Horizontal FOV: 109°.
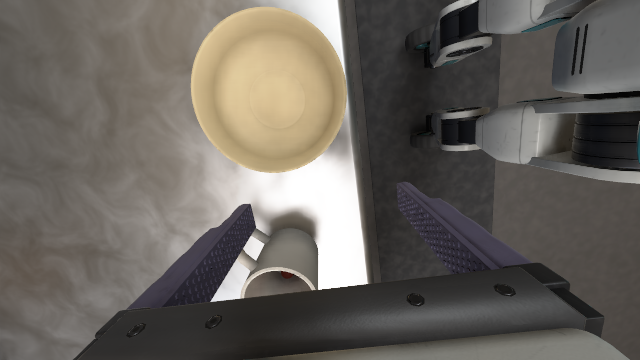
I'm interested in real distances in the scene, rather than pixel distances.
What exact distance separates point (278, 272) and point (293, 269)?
0.361 feet

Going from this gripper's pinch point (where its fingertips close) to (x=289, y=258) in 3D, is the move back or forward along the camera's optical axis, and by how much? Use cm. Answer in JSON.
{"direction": "forward", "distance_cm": 3.6}

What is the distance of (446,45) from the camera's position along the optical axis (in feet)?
1.982

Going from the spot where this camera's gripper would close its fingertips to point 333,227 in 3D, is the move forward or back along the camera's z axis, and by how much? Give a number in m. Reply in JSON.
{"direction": "forward", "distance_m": 0.106}

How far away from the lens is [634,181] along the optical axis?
1.057ft

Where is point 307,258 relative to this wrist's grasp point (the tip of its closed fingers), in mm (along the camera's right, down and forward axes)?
(-18, 65, 53)

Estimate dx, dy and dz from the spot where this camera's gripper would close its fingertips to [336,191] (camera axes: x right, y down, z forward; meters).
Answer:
(0.018, -0.008, 0.092)

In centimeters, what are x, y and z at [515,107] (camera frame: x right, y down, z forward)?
(38.9, -14.4, 46.1)

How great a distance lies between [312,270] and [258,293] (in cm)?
7.5

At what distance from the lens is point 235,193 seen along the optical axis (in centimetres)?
30.3

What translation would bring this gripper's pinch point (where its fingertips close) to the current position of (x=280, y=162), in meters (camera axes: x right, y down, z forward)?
(-0.047, -0.042, 0.046)

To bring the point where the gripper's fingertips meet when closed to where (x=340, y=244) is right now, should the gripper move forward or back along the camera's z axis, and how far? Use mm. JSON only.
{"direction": "forward", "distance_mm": 113}

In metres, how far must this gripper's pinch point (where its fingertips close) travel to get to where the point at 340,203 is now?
0.100

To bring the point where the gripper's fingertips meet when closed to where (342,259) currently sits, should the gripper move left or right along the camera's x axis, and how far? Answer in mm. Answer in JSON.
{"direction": "right", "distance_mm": 28}

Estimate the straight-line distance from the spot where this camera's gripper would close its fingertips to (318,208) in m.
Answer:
0.100

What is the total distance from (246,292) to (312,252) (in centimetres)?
8.4

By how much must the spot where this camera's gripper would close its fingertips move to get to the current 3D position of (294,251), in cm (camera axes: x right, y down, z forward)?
(-3.2, 5.6, 5.1)

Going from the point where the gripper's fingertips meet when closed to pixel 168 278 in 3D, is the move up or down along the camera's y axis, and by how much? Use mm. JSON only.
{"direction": "down", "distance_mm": 25}

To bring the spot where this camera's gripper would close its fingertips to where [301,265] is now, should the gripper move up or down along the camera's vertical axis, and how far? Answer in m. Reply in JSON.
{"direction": "down", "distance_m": 0.066}

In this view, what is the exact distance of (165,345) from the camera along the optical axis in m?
0.063
